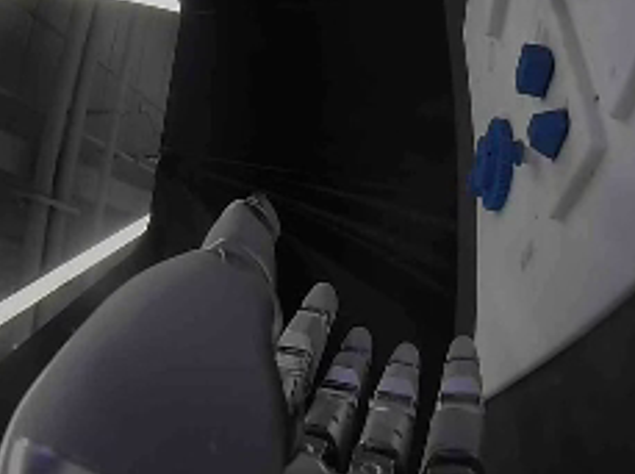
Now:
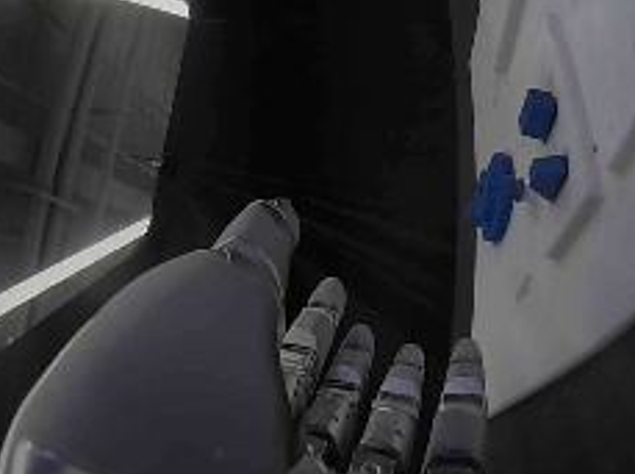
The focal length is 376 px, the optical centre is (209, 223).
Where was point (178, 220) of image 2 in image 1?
[177, 215]
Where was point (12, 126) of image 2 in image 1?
[8, 132]
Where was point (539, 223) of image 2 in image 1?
[541, 184]
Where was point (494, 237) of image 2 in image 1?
[496, 205]
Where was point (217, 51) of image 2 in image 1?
[210, 42]
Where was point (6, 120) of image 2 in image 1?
[3, 127]
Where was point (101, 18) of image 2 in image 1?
[93, 18]
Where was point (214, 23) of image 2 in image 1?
[206, 14]
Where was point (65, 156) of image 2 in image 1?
[62, 159]
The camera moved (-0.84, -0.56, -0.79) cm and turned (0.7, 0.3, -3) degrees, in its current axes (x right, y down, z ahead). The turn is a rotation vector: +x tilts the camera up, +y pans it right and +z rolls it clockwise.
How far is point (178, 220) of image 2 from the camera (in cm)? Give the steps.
In image 1: (177, 215)
Lens distortion: small
Without the rotation = (177, 215) rotated by (-0.7, -0.3, 3) degrees = (175, 218)
Shift in x = 175 - 178 = -3 px, too small to triangulate
Depth ≈ 162.4 cm
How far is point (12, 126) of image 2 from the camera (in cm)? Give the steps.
In image 1: (8, 132)
Lens distortion: too large to triangulate
Depth ≈ 222.4 cm
